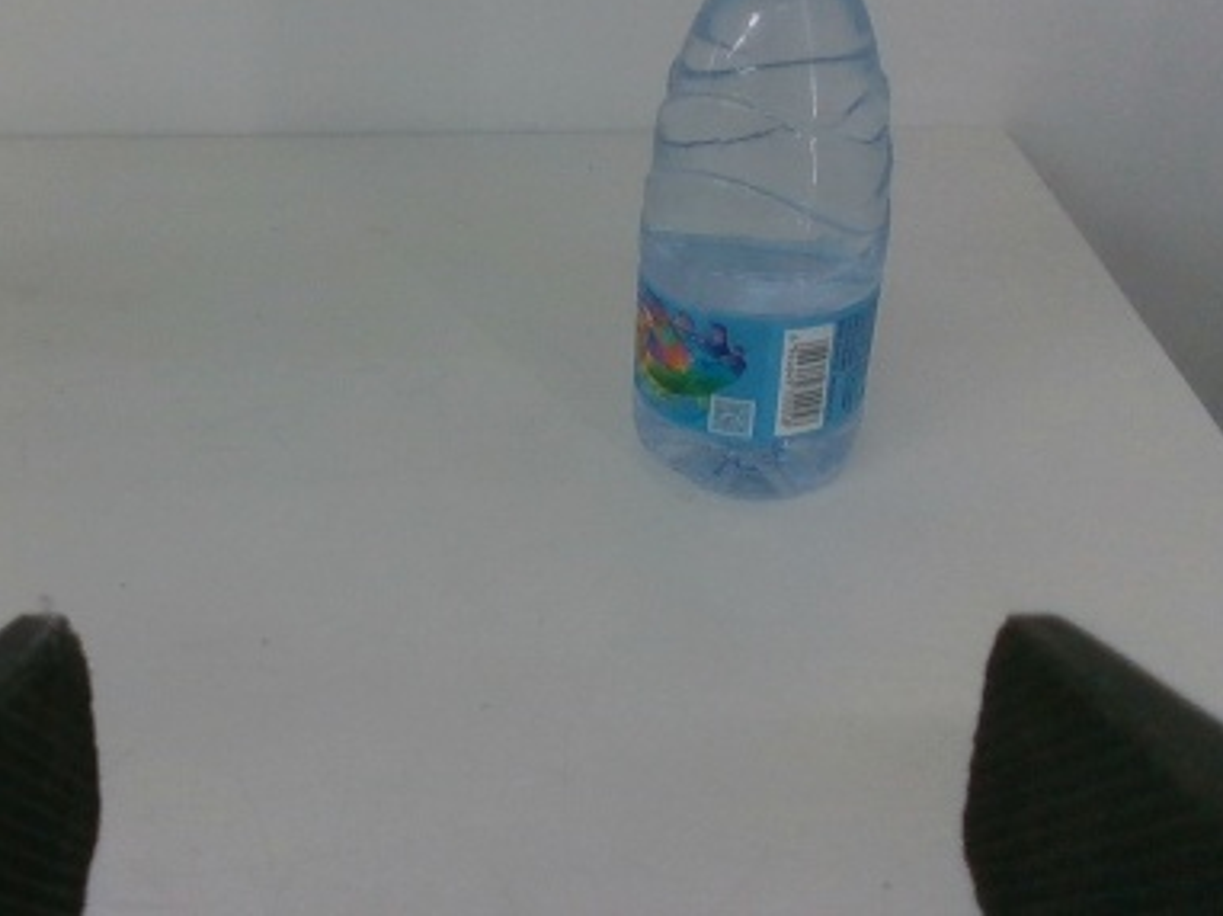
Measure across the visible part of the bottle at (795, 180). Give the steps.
Actual span ~ 5.9 cm
Edge pixels: (654, 165), (889, 191)
Span in the image = sqrt((889 - 654)**2 + (191 - 165)**2) = 236 px
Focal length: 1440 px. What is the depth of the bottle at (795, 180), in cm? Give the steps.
Distance = focal length * actual span / span in the image = 1440 * 5.9 / 236 = 36.0 cm
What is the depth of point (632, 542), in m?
0.389
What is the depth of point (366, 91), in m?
0.617
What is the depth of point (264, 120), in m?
0.626
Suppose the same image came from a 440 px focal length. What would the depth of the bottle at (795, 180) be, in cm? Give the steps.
Distance = focal length * actual span / span in the image = 440 * 5.9 / 236 = 11.0 cm
